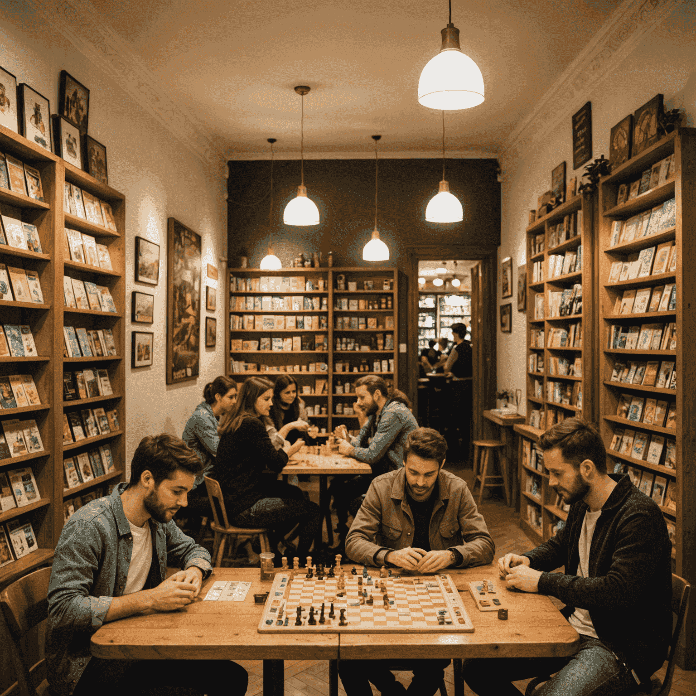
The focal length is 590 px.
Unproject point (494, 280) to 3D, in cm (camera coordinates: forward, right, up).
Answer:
(786, 194, 90)

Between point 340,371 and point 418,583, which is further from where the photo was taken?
point 340,371

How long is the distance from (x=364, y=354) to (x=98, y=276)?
4248 mm

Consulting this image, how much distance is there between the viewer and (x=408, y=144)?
7.38m

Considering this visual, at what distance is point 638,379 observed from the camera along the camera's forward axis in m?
3.85

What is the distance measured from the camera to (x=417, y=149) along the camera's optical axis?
24.9ft

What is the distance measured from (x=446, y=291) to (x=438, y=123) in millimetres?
10951

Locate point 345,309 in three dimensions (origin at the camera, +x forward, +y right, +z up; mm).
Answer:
(7727, -33, 507)

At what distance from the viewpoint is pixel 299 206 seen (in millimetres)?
5754

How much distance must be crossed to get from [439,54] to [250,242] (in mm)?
5542

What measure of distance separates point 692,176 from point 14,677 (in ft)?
14.1

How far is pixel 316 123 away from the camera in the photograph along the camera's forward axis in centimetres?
659

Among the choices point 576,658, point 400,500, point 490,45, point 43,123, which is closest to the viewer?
point 576,658

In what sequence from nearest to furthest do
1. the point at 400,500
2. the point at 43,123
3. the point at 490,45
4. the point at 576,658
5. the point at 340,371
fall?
the point at 576,658
the point at 400,500
the point at 43,123
the point at 490,45
the point at 340,371

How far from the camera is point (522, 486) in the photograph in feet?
19.5

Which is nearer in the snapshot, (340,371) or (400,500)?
(400,500)

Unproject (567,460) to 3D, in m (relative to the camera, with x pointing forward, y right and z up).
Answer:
(2.28, 0.85, -0.43)

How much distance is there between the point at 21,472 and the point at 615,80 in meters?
4.82

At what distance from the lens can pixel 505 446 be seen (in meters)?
6.76

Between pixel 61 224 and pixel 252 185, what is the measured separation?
4.82 m

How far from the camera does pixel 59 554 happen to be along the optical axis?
6.48 feet

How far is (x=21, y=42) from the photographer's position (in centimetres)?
336

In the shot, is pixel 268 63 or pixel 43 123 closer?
pixel 43 123
